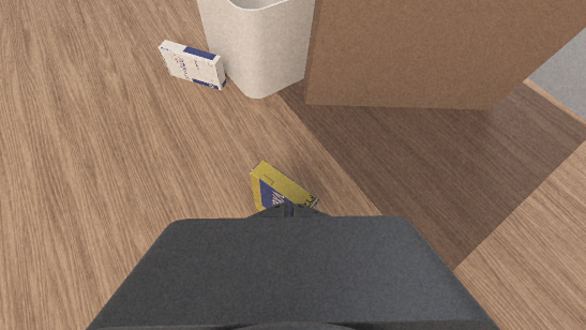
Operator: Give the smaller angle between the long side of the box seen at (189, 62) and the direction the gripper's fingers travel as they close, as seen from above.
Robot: 20°
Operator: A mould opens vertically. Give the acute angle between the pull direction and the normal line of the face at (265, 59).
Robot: 90°
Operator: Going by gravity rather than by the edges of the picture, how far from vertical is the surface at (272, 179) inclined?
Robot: 89°
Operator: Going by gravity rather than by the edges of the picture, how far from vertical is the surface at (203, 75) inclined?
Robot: 0°
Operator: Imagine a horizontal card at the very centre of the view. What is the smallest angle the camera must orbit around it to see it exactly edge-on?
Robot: 60°
